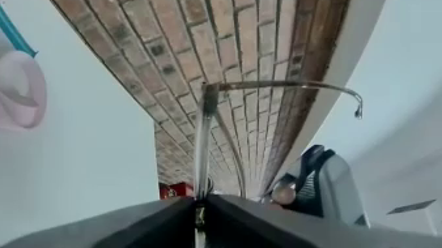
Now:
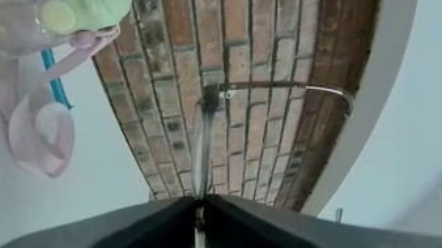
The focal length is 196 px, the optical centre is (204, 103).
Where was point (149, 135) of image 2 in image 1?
[136, 64]
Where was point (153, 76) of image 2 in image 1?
out of view
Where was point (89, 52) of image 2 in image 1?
out of view
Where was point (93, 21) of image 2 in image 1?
out of view
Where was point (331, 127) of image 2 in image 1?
[329, 27]
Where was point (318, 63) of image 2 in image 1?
out of view
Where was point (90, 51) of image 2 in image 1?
out of view
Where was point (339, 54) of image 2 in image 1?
out of view
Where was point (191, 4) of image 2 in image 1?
out of view
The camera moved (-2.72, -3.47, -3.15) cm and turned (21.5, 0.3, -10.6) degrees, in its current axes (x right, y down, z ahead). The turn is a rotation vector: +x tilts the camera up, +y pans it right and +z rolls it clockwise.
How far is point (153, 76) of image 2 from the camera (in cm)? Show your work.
Match in image 1: out of view, so can't triangulate
Estimated depth ≈ 44.6 cm
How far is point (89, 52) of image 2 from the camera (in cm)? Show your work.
Match in image 1: out of view, so can't triangulate
Estimated depth ≈ 15.4 cm
